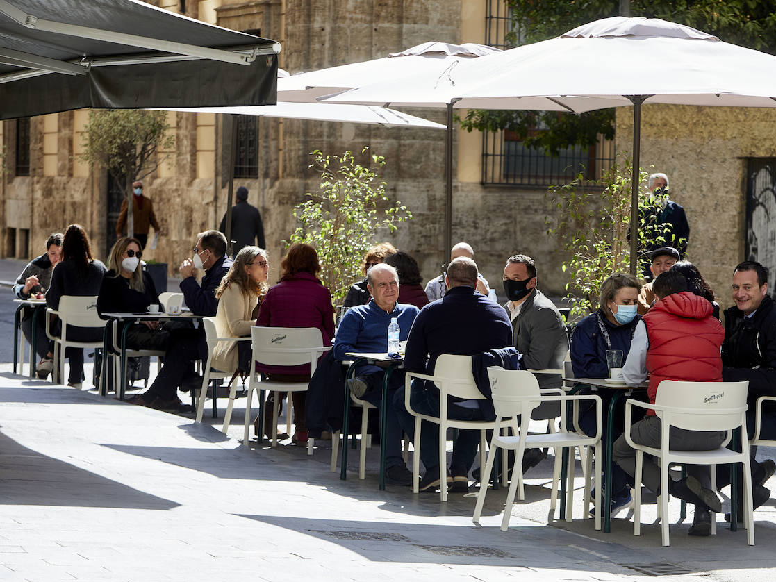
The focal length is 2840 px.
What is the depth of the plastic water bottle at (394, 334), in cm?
1810.9
